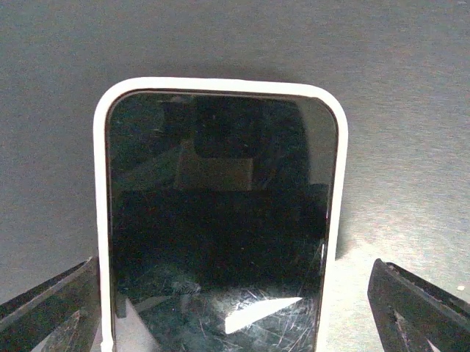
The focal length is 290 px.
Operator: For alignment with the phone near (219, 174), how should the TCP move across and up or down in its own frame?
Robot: Move the gripper 0.2in to the left and 1.2in up.
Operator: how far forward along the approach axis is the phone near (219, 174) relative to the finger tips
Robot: Looks like 0.5in.
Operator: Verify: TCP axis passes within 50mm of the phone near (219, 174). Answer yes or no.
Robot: Yes
